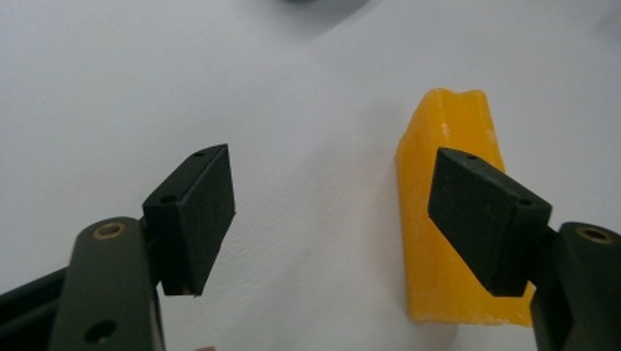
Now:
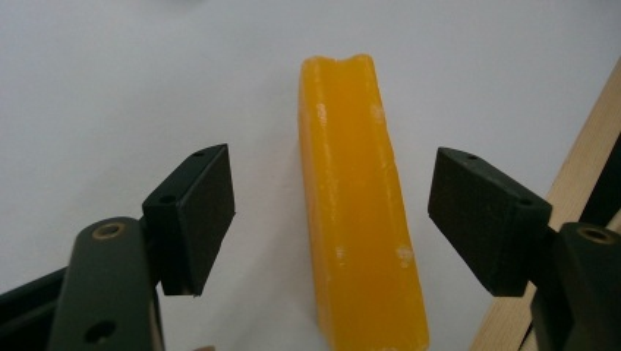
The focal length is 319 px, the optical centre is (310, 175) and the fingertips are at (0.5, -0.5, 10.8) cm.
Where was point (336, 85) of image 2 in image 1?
[455, 111]
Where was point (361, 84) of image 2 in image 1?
[475, 112]
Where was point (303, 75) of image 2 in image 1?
[428, 101]
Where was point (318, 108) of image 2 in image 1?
[442, 127]
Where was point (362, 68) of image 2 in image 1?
[476, 100]
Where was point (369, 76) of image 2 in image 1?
[483, 107]
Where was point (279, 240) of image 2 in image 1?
[374, 239]
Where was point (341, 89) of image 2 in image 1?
[460, 115]
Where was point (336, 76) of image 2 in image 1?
[455, 105]
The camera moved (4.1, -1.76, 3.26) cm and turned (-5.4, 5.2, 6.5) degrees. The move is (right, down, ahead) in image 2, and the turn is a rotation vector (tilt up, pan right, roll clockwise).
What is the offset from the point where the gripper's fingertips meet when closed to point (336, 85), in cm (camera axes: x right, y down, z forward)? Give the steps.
In image 1: (455, 111)
Lens distortion: small
Corrected for the turn = (455, 111) rotated by (5.4, -5.2, -6.5) degrees = (415, 68)
Parallax in x = 415 - 336 = 79 px
Pixels from centre = 415 - 310 = 105 px
Depth = (focal length · move right - pixels from centre · move ahead) / parallax = (319 · 4.1 - 105 · 3.26) / 79 = (1307.9 - 342.3) / 79 = 965.6 / 79 = 12.2 cm
Right of the camera = (x - centre x) · depth / focal length = (336 - 310) · 12.2 / 319 = 1.0 cm
Down from the camera = (y - centre y) · depth / focal length = (85 - 175) · 12.2 / 319 = -3.4 cm
Offset = (right, down, depth) - fingertips = (1.0, -3.4, 12.2) - (0.5, -0.5, 10.8) = (0.5, -2.9, 1.4) cm
Would the fingertips close on that exact spot? no
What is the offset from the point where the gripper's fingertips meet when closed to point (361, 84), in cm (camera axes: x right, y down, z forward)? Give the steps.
In image 1: (475, 112)
Lens distortion: small
Corrected for the turn = (475, 112) rotated by (5.4, -5.2, -6.5) degrees = (434, 67)
Parallax in x = 434 - 361 = 73 px
Pixels from centre = 434 - 310 = 124 px
Depth = (focal length · move right - pixels from centre · move ahead) / parallax = (319 · 4.1 - 124 · 3.26) / 73 = (1307.9 - 404.24) / 73 = 903.66 / 73 = 12.4 cm
Right of the camera = (x - centre x) · depth / focal length = (361 - 310) · 12.4 / 319 = 2.0 cm
Down from the camera = (y - centre y) · depth / focal length = (84 - 175) · 12.4 / 319 = -3.5 cm
Offset = (right, down, depth) - fingertips = (2.0, -3.5, 12.4) - (0.5, -0.5, 10.8) = (1.5, -3.0, 1.6) cm
Would the fingertips close on that exact spot? no
